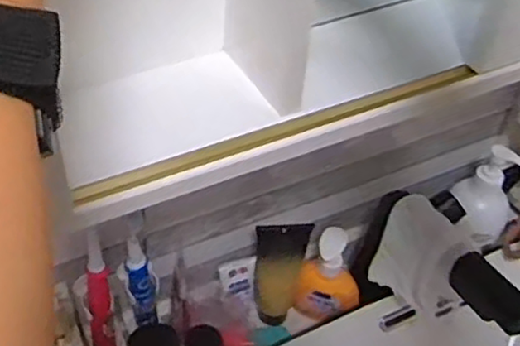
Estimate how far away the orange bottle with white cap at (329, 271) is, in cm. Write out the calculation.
Edges: (327, 227), (326, 319)
True span ~ 10.3 cm
Apparent span = sqrt((327 - 326)**2 + (319 - 227)**2) = 92 px
Focal length ~ 650 px
Depth = focal length * true span / apparent span = 650 * 10.3 / 92 = 72.8 cm
